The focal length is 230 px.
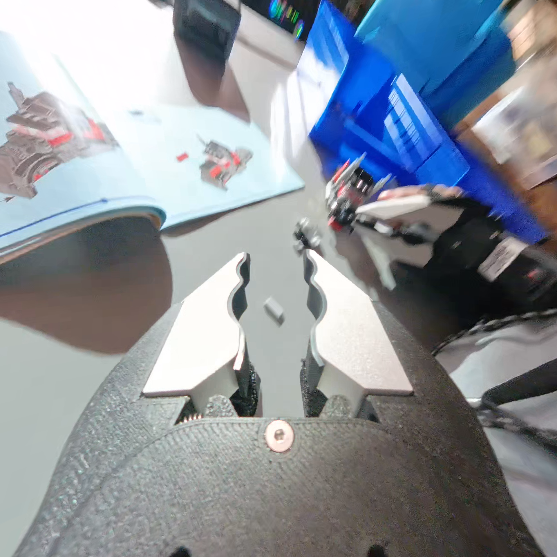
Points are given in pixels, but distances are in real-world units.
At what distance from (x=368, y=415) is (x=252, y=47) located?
1.959ft

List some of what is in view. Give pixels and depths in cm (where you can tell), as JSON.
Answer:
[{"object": "open instruction booklet", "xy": [135, 156]}, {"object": "blue bin", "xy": [392, 120], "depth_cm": 48.2}, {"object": "model", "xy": [349, 190], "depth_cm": 27.5}, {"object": "small grey brick", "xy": [274, 310], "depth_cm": 18.7}]

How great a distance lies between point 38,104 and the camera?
129mm

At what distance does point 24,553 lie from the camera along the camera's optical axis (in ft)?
0.129

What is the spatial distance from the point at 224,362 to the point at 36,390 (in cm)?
10.2

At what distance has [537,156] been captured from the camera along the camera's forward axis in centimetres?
123.7

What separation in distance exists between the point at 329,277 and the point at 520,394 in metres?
0.168

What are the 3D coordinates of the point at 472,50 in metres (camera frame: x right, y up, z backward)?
(0.398, 0.469, -0.480)

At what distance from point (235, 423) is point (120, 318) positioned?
0.115 meters

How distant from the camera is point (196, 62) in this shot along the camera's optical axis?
11.89 inches

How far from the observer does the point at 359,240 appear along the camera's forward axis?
12.37 inches

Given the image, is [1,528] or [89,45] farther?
[89,45]

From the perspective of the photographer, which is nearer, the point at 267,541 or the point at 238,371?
the point at 267,541

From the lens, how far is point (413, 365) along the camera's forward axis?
69mm

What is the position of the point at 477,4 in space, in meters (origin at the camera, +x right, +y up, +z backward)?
(0.389, 0.533, -0.455)

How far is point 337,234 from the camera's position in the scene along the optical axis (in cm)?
29.3

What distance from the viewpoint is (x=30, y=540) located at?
41 millimetres

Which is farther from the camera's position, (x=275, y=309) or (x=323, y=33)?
(x=323, y=33)
